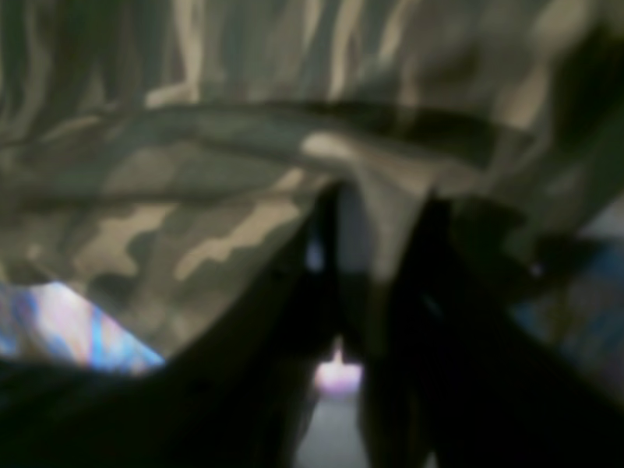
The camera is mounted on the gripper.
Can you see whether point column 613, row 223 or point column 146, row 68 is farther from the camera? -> point column 146, row 68
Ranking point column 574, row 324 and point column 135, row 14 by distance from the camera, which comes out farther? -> point column 135, row 14
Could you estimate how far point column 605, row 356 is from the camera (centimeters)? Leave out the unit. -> 14.2
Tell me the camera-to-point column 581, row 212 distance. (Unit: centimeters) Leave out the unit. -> 13.5
